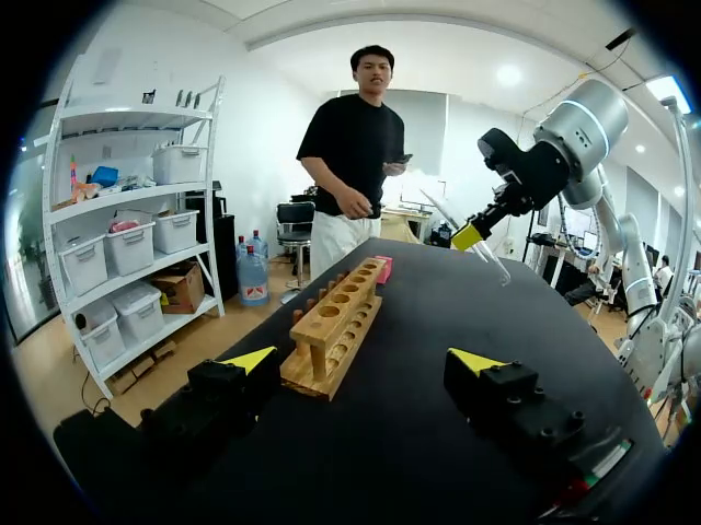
Where along the depth axis is pixel [397, 206], counting from the camera?

2.79 m.

Distance of pixel [272, 249] from camera < 6.2 m? (yes/no)

Yes.

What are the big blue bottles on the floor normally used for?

They are normally used for storing and supplying drinking water.

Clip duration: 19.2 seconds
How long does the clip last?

The clip lasts 19.2 seconds.

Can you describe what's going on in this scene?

A person in a black T-shirt and light trousers stands behind a dark table in a bright indoor workspace. A holder with round holes sits on the table, with black and yellow gripper parts in the foreground and a robot arm on the right. Shelves with storage bins stand against the wall on the left.

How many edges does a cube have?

A cube has 12 edges.

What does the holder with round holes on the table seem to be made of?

It seems to be made of wood.

